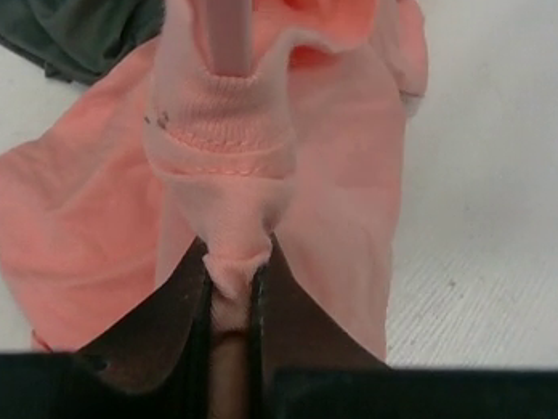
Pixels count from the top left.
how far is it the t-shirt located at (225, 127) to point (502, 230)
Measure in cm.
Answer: 34.0 centimeters
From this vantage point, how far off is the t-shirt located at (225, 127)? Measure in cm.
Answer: 10.8 centimeters
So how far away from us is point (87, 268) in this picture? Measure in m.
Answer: 0.360 meters
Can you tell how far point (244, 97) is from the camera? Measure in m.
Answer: 0.106 meters
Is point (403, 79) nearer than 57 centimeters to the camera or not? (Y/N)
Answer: Y
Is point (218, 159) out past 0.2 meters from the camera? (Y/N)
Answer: N
